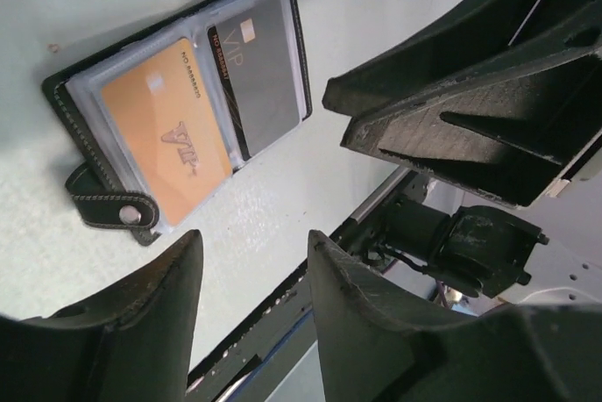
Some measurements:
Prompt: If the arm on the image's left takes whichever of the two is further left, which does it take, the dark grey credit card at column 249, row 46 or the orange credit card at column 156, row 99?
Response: the orange credit card

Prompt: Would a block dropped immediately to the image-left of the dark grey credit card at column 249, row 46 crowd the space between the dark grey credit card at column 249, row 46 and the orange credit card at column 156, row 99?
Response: yes

